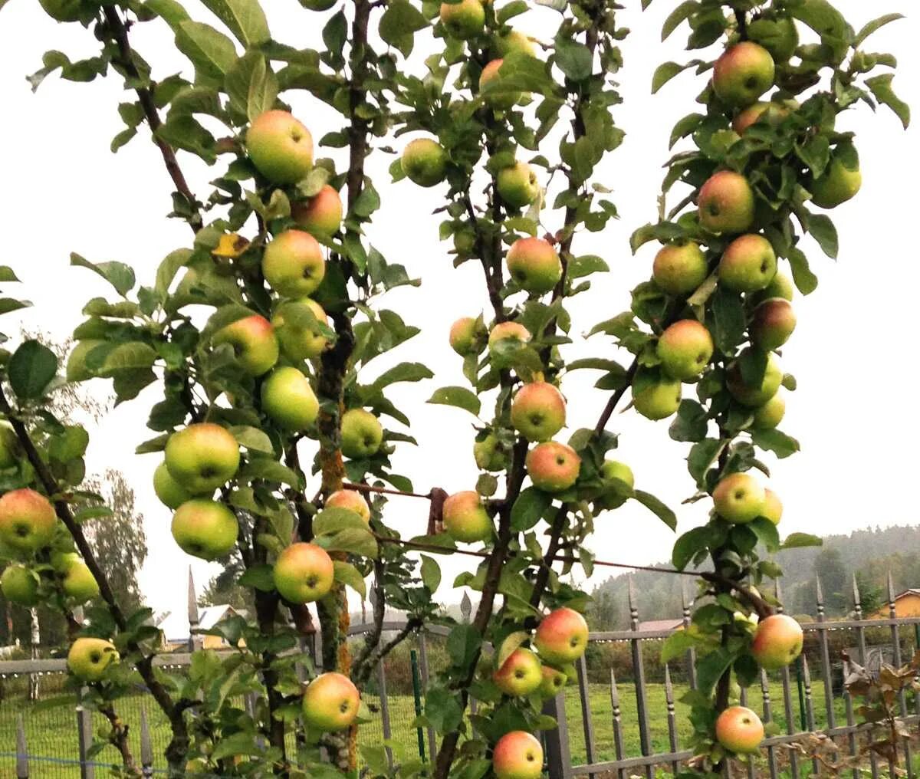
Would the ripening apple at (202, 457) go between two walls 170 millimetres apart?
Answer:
yes
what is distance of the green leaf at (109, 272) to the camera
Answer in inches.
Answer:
I'd estimate 56.2 inches.
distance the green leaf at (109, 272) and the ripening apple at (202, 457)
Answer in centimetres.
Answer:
It comes to 23.9 centimetres.
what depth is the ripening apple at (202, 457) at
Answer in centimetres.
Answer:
About 133.5 centimetres.
